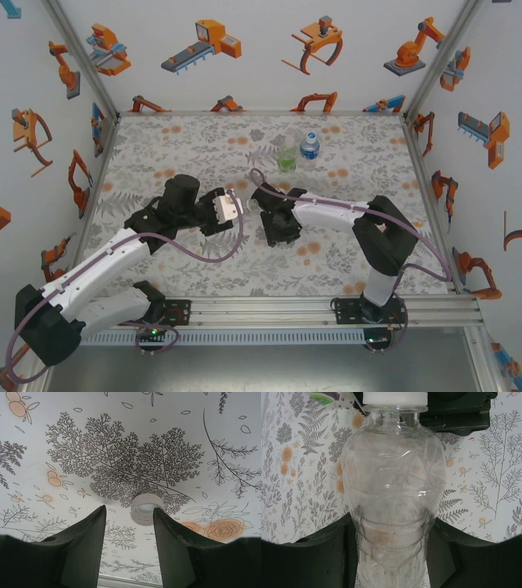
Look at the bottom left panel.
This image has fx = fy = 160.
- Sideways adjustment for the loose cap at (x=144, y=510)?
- right 1.5 centimeters
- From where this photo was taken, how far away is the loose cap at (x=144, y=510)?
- approx. 15.4 centimeters
